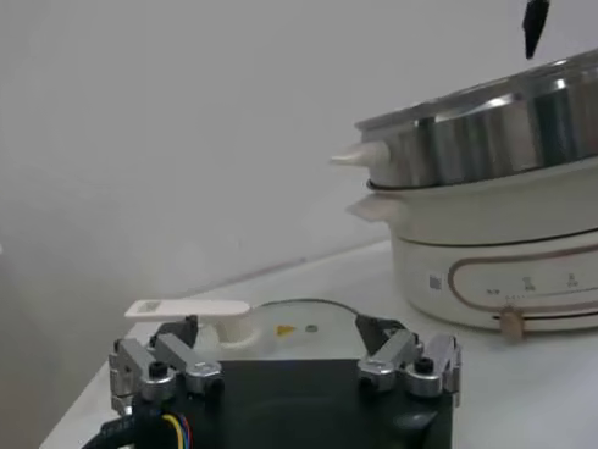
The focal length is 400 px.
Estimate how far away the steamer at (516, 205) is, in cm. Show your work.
Real size ≈ 21.0 cm
Edge pixels: (483, 83), (551, 330)
Size in the image = √((551 − 483)² + (330 − 83)²) = 256 px
Distance from the camera = focal length × real size ÷ size in the image = 400 × 21.0 ÷ 256 = 32.8 cm
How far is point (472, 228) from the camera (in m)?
0.343
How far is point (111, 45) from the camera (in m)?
0.709
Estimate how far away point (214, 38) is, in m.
0.699
